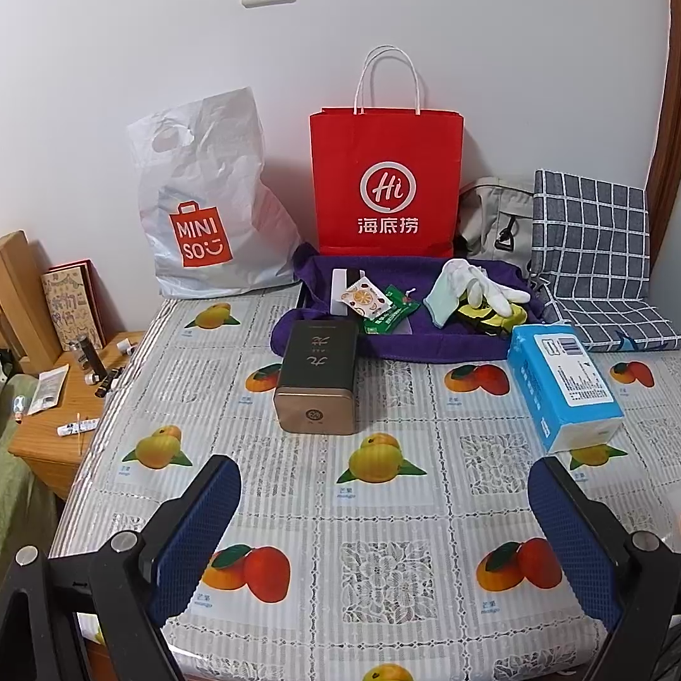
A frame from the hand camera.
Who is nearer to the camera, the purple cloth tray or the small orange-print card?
the small orange-print card

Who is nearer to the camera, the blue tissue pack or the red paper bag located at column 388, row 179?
the blue tissue pack

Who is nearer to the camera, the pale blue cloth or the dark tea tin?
the dark tea tin

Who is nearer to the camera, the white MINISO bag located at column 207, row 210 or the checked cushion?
the white MINISO bag

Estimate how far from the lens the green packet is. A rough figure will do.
~0.54 metres

